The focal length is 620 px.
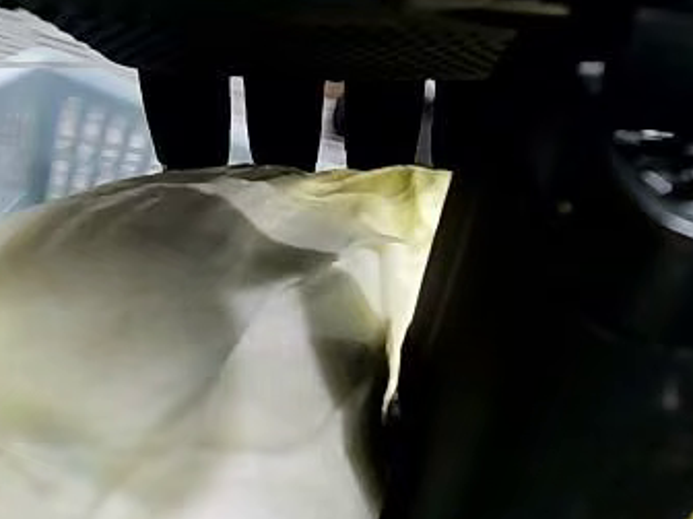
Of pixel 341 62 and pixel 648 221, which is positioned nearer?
pixel 648 221

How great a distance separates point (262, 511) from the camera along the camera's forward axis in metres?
0.068

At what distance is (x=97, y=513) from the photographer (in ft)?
0.228

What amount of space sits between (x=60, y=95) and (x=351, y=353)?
0.403 m

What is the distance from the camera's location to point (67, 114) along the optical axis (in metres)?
0.417

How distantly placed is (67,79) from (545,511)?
1.382 ft

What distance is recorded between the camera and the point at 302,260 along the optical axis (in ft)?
0.257

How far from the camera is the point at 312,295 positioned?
7.4 centimetres

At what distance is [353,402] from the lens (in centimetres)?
7.0

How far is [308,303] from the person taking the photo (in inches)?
2.87

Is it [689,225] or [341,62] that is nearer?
[689,225]

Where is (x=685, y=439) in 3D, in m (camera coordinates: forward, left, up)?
(0.062, -0.033, -0.018)

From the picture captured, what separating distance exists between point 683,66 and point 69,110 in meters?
0.429

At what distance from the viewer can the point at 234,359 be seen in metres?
0.068

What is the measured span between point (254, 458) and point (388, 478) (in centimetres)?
1.6

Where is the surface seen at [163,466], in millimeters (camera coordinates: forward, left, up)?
(67, 19, -22)

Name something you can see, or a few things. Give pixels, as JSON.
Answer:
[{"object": "cabbage", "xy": [112, 421]}]
